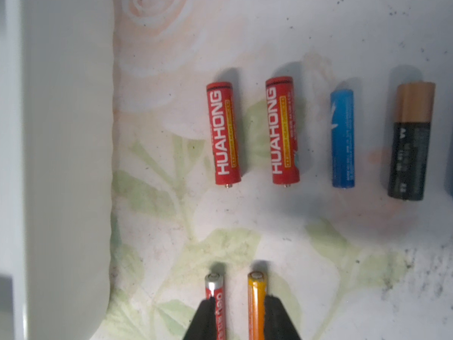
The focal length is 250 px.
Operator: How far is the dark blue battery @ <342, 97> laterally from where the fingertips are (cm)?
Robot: 5.0 centimetres to the right.
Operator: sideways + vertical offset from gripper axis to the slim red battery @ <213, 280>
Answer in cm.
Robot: 1.0 centimetres to the left and 2.9 centimetres down.
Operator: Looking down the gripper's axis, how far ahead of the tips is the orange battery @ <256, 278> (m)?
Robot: 0.032 metres.
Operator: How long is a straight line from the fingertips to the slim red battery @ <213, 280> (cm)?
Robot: 4.6 centimetres.
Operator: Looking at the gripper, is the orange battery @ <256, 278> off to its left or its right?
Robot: Right.
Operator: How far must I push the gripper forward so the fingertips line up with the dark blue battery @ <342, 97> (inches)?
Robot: 2.1 inches.
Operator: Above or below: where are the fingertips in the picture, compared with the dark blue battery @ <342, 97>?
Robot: Below.
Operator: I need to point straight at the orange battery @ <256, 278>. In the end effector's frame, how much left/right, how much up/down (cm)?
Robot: 1.3 centimetres to the right and 2.4 centimetres down.
